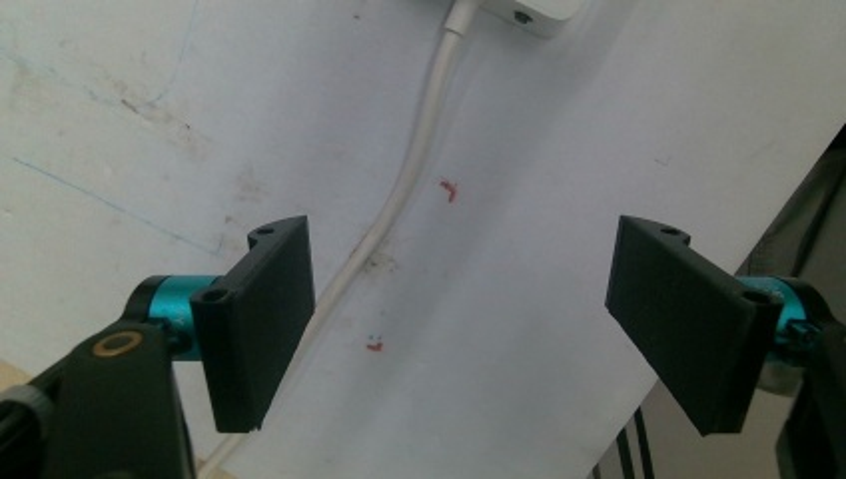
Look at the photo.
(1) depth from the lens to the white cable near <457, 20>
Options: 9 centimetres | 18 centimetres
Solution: 18 centimetres
